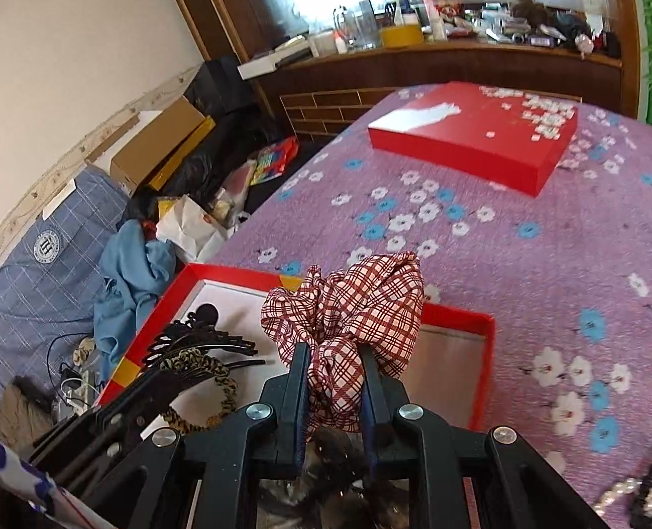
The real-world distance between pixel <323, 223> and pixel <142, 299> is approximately 0.677 m.
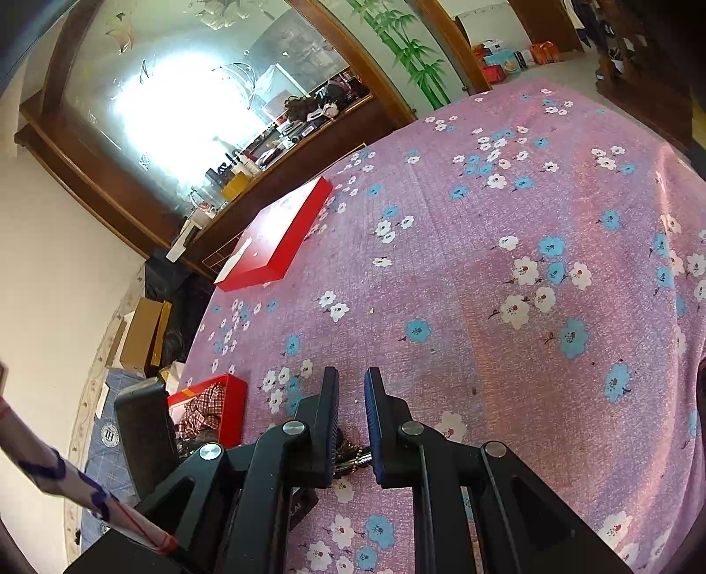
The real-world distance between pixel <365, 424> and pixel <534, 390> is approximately 0.129 m.
